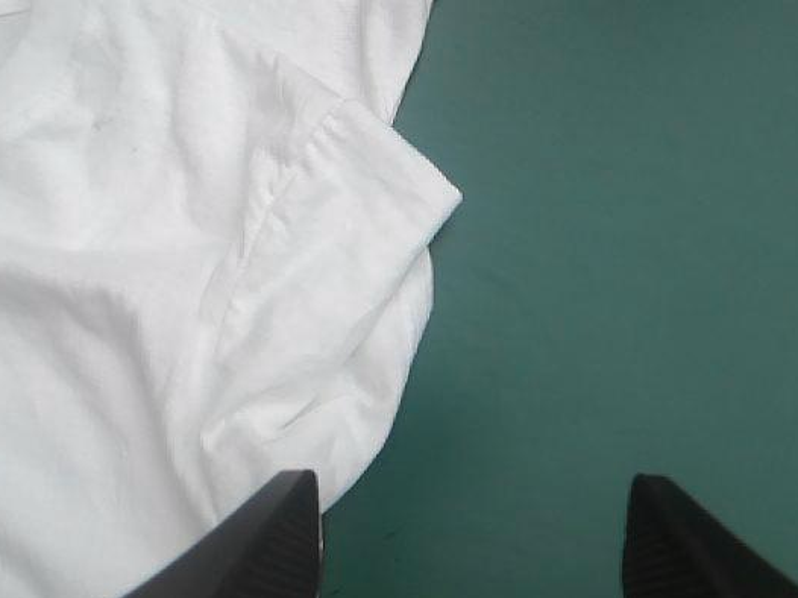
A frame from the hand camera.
Please say if the T-shirt at pixel (166, 304) is on the left or right of the tool.
left
Robot self-check: advance 3.1 inches in gripper direction; still short of the T-shirt at pixel (166, 304)? Answer yes or no.
yes
